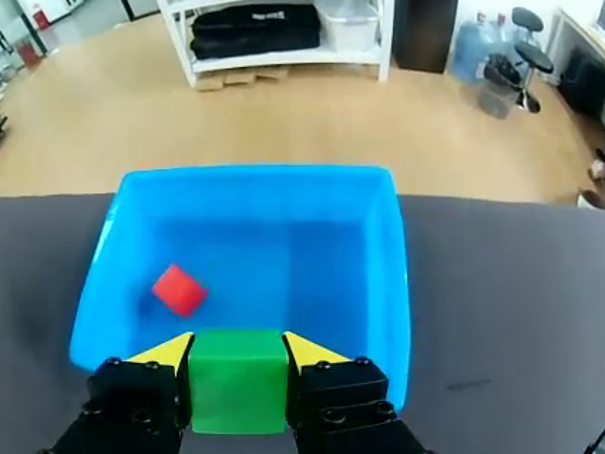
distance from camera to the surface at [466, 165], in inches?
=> Approximately 47.8 in.
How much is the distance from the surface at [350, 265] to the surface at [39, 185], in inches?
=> Approximately 73.6 in.
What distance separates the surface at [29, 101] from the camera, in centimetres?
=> Approximately 180.0 cm.
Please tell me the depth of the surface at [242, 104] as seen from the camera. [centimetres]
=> Approximately 144.9 cm.
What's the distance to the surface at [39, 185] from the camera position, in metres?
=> Approximately 1.252 m.
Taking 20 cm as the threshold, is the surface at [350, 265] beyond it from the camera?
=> Yes.
